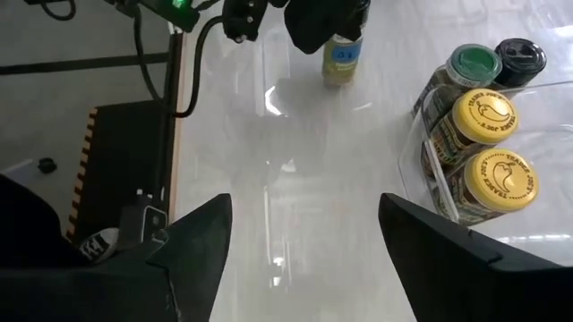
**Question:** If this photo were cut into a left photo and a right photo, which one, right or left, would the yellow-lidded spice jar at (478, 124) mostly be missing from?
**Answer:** Left

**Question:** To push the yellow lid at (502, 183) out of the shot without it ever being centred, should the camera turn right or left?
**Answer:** Left

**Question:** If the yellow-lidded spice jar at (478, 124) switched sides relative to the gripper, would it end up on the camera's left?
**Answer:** Yes

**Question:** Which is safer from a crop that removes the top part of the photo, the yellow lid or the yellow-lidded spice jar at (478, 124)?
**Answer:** The yellow lid

